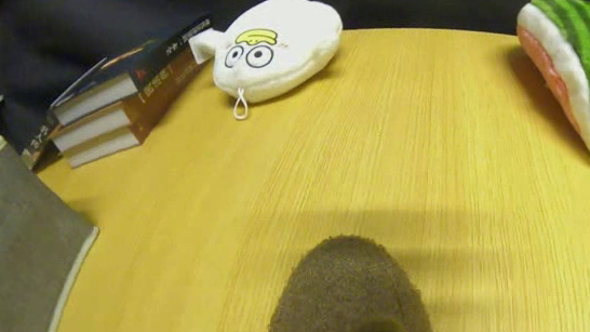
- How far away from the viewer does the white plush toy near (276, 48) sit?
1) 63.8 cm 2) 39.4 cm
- 2
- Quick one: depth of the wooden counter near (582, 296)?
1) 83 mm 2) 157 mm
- 2
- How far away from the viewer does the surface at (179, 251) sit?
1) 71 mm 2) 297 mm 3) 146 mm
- 2
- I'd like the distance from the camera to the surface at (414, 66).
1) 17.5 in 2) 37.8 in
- 1
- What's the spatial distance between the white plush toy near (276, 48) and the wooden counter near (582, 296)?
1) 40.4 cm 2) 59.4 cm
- 1
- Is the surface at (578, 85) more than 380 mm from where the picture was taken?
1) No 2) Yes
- 1
